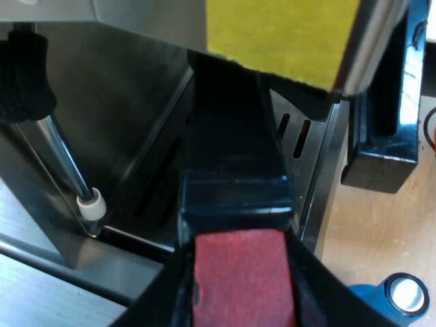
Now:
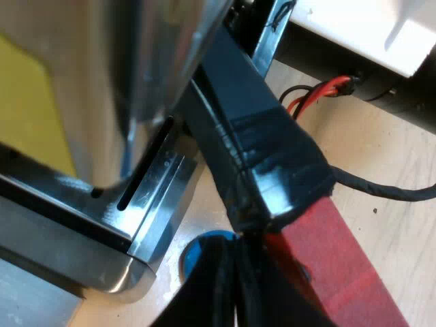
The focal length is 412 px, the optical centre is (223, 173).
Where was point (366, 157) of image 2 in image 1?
out of view
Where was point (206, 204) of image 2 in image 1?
[338, 259]
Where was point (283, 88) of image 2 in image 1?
hidden
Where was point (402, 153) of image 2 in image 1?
out of view
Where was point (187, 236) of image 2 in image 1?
hidden
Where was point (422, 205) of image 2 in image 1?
out of view
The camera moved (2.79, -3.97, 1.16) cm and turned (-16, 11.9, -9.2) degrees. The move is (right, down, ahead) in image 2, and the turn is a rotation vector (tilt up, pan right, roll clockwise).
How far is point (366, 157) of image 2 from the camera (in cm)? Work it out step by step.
Same point in image 1: out of view, so can't triangulate
Depth ≈ 35.8 cm
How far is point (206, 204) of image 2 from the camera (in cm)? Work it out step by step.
Same point in image 1: (338, 259)
Lens distortion: small
Corrected for the turn = (338, 259) rotated by (16, -11.9, 9.2) degrees = (243, 151)
Shift in y = 151 − 204 = -53 px
Pixels from centre = 151 − 173 = -22 px
Depth = (focal length × move down − pixels from centre × move ahead) ÷ shift = (412 × (-3.97) − (-22) × 1.16) ÷ (-53) = (-1635.64 − (-25.52)) ÷ (-53) = -1610.12 ÷ (-53) = 30.4 cm
